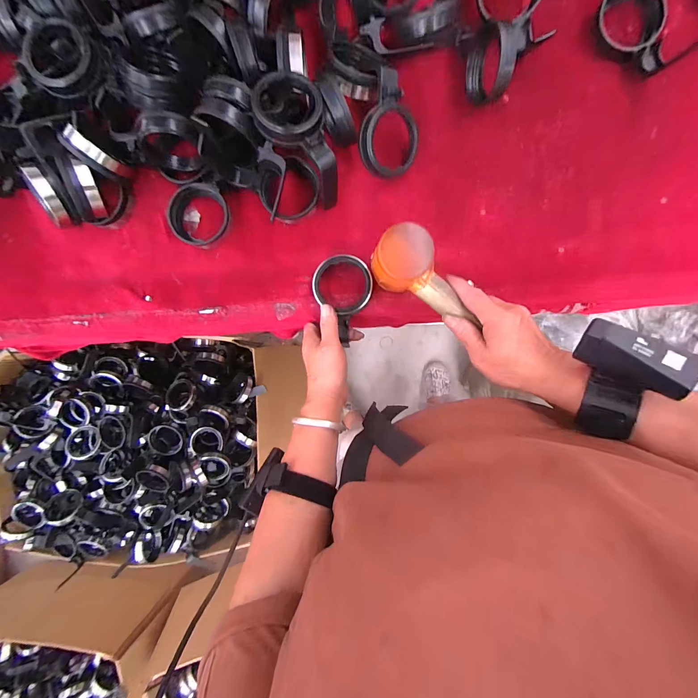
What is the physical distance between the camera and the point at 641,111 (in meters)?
0.378

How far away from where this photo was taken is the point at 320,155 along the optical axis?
0.326 metres

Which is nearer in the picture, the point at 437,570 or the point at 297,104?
the point at 437,570

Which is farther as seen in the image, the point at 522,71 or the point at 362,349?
the point at 362,349

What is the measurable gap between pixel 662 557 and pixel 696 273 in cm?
44.9

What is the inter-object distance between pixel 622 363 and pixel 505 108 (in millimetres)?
338

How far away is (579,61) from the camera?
1.218ft

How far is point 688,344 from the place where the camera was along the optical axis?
0.638 metres

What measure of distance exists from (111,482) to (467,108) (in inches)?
37.83

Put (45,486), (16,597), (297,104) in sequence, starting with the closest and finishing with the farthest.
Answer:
(297,104)
(45,486)
(16,597)

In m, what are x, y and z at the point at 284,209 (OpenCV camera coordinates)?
(-0.081, -0.176, 0.401)

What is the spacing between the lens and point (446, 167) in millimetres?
398

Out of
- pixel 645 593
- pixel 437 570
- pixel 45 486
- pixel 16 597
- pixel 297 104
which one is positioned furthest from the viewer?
pixel 16 597

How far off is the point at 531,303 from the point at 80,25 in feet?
1.983

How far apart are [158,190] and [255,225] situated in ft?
0.417

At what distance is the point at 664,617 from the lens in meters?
0.114

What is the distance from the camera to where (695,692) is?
0.333 ft

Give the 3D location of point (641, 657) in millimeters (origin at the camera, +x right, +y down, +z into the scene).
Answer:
(102, 108, 111)

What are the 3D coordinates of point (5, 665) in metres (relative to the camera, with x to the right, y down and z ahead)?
(-0.911, 0.840, 0.845)

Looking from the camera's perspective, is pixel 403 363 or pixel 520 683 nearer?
pixel 520 683

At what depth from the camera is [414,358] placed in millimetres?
1111

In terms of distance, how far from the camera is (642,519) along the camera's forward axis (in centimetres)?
13.8

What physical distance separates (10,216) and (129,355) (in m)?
0.465
